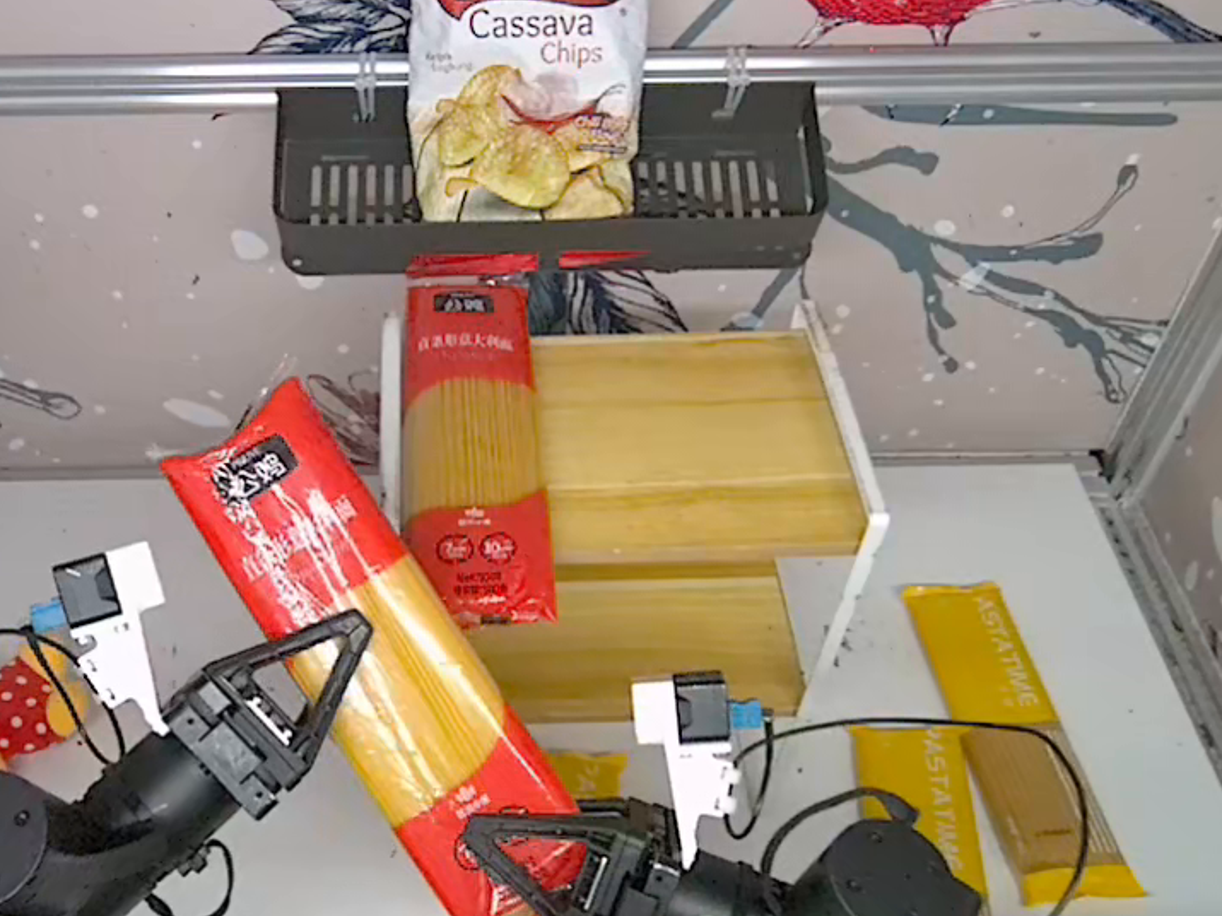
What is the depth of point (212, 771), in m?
0.554
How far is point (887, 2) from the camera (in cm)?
94.1
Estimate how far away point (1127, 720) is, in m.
1.046
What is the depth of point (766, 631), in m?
0.904
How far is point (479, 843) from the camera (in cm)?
62.3
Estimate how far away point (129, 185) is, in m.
1.041
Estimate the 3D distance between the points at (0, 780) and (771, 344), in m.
0.576
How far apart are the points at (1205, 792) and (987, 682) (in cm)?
18.6
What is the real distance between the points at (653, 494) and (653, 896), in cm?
27.3
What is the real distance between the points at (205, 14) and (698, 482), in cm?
52.9
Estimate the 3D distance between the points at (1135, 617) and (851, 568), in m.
0.530
